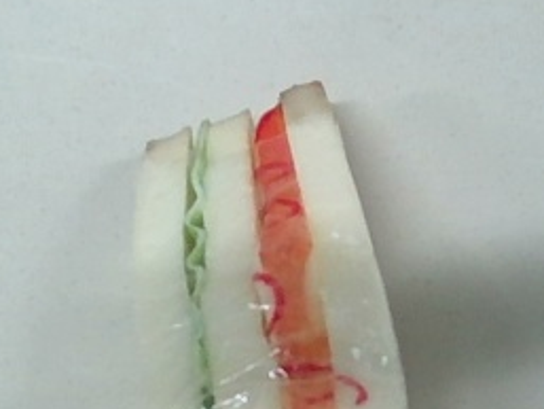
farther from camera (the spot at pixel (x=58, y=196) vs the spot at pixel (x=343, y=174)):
spot at pixel (x=58, y=196)
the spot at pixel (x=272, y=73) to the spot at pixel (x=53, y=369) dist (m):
0.10
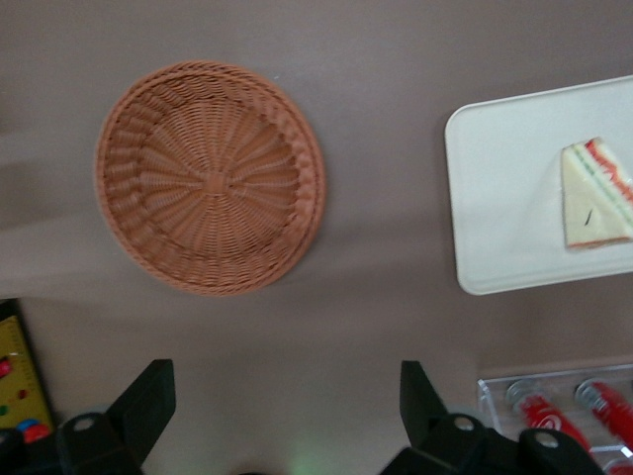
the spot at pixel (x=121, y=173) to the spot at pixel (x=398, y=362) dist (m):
0.49
